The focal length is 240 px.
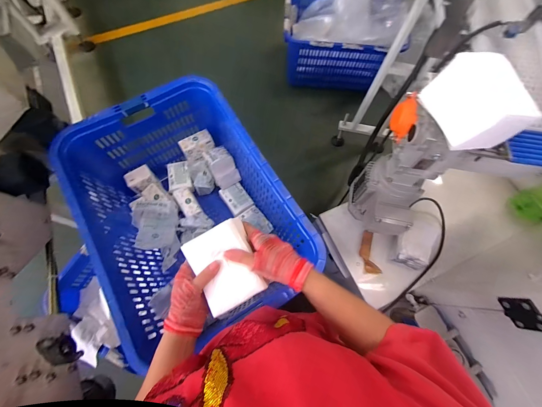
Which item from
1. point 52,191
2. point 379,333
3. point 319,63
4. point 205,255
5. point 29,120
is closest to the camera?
point 379,333

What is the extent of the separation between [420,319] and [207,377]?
1.889ft

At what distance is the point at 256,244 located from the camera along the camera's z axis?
1.200ft

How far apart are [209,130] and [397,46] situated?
0.813 metres

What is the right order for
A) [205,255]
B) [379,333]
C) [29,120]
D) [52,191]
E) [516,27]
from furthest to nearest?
[52,191]
[29,120]
[516,27]
[205,255]
[379,333]

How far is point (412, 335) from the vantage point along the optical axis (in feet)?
0.988

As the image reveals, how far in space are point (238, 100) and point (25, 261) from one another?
1922 millimetres

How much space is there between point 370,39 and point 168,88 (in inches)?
52.09

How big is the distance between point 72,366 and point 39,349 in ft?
0.321

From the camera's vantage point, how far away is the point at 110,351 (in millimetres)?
828

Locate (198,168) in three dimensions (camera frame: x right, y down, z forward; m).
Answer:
(-0.280, -0.133, 0.928)

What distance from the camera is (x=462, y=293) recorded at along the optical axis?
606 mm

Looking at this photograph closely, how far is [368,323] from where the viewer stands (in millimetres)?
325

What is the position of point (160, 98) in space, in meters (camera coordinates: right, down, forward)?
(-0.343, -0.325, 0.750)

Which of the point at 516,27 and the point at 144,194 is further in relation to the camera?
the point at 144,194

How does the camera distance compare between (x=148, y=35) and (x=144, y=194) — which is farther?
(x=148, y=35)

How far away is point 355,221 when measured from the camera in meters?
0.769

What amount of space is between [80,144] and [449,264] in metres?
1.176

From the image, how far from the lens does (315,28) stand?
63.36 inches

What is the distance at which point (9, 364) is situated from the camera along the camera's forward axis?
45.7 centimetres

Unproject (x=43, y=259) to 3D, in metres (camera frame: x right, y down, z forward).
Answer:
(-0.625, 0.152, 0.661)

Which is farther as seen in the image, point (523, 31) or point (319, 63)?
point (319, 63)

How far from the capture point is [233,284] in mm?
359
